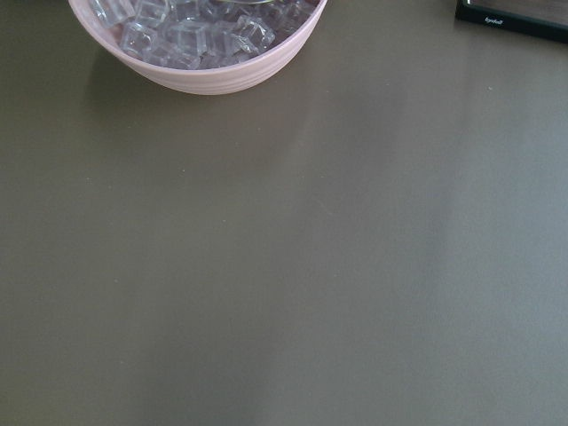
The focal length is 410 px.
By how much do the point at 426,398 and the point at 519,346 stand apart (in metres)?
0.086

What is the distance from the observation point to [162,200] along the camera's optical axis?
353 mm

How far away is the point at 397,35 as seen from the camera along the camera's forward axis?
0.385 meters

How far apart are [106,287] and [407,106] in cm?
30.3

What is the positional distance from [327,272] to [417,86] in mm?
189

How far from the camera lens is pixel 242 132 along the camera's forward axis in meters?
0.365

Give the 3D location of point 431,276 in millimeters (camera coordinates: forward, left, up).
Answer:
(338, -121, -53)

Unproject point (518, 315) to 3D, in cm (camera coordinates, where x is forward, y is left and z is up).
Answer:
(33.1, -18.9, -8.4)

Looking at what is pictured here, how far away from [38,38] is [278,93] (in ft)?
0.767

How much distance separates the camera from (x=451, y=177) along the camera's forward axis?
35.5 centimetres

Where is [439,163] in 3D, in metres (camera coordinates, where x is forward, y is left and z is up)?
(0.358, -0.135, 0.042)

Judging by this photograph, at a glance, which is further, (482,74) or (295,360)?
(482,74)

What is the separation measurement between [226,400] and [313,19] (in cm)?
29.5

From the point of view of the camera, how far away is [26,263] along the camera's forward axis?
1.124ft

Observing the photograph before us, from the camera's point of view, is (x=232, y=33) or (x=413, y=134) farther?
(x=413, y=134)

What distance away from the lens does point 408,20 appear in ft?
1.273

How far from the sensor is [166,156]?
0.361m

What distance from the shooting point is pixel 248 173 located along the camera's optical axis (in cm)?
35.7

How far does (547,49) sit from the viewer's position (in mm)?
381

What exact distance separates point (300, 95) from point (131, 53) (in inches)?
5.77

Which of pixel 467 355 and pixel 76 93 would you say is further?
pixel 76 93
